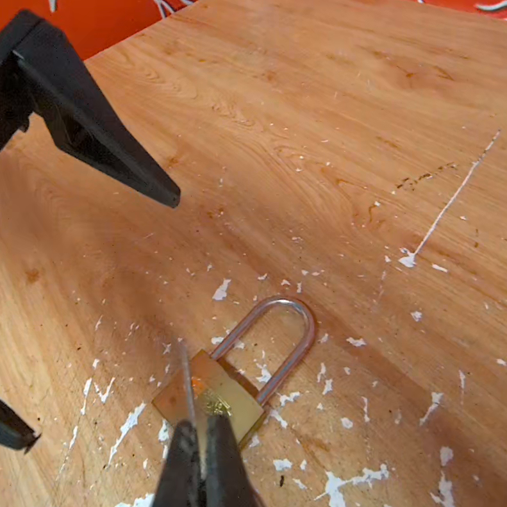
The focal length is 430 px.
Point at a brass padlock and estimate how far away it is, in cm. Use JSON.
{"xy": [219, 392], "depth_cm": 26.5}
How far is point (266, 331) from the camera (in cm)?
30.4
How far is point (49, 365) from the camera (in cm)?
32.0
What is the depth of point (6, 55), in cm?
15.9
